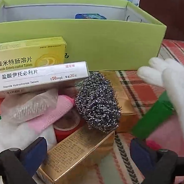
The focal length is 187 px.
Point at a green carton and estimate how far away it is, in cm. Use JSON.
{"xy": [156, 118], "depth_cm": 18.9}
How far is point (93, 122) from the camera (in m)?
0.17
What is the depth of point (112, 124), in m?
0.18
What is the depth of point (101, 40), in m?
0.27
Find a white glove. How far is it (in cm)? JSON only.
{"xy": [178, 97], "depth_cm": 16.0}
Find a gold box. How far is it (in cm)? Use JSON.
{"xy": [77, 156], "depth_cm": 15.1}
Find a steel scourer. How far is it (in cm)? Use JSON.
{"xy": [98, 103], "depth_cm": 17.7}
